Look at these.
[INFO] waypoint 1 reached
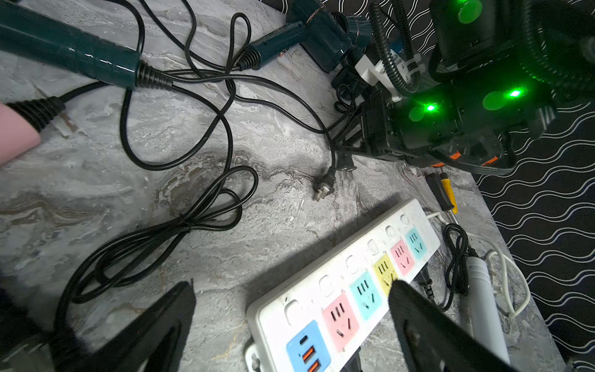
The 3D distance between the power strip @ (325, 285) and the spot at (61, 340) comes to 18.6 centimeters.
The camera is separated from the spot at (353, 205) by 30.3 centimeters.
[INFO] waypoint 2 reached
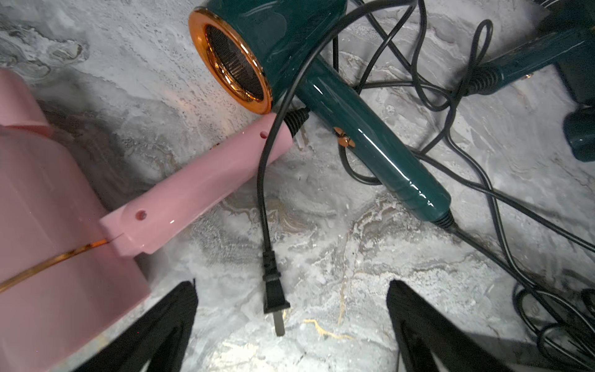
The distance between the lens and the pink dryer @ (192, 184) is 13.9 centimeters.
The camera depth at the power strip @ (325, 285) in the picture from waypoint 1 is 20.0 centimeters.
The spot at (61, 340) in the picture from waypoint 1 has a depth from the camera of 12.5 centimeters.
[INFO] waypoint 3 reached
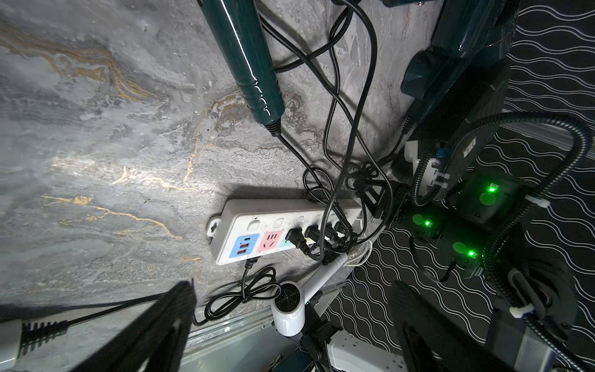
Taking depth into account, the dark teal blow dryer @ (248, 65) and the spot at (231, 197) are 14.9 centimeters apart.
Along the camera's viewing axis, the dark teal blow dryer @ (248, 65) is 14.9 centimeters out.
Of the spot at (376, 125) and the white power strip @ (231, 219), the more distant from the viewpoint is the spot at (376, 125).
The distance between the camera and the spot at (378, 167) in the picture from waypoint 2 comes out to 16.7 centimeters.
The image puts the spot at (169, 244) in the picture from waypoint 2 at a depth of 16.0 centimeters.
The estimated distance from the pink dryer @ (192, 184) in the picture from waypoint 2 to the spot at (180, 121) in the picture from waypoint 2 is 6.8 centimeters.
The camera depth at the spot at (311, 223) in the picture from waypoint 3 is 33.4 centimeters.
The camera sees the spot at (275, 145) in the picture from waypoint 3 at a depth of 25.0 centimeters.
